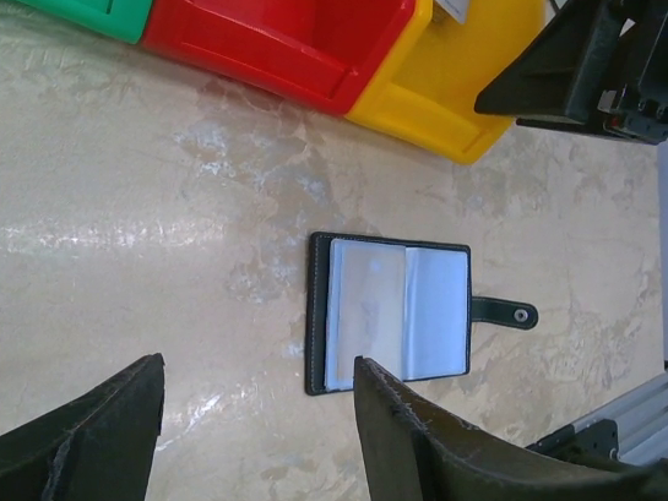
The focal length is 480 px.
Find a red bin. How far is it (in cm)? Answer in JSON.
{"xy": [195, 22], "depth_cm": 21.7}
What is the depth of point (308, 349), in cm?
30.2
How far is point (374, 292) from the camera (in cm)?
32.2
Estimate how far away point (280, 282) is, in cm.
29.2
